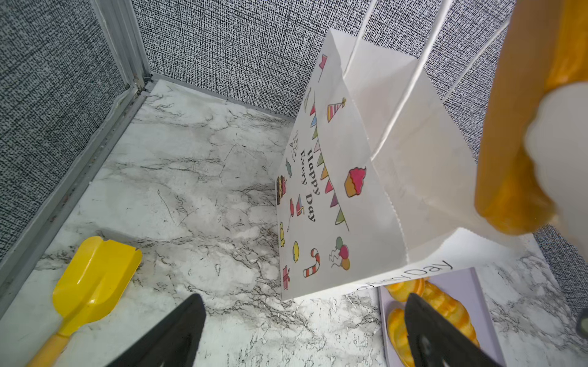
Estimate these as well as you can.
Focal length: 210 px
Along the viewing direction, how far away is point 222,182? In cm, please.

38 centimetres.

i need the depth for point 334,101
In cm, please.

18 centimetres.

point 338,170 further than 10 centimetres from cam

Yep.

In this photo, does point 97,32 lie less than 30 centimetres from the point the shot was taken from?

Nope.

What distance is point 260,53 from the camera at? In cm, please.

43 centimetres.

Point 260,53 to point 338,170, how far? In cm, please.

38 centimetres.

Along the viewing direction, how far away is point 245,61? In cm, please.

45 centimetres.

